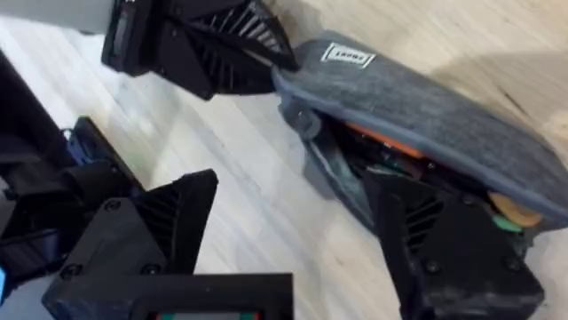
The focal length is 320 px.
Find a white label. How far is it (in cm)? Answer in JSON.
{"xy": [342, 53], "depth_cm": 24.7}
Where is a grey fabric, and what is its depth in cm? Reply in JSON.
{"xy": [379, 96], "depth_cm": 20.5}
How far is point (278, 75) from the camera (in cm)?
23.6
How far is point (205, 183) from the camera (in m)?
0.17
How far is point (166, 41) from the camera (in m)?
0.23
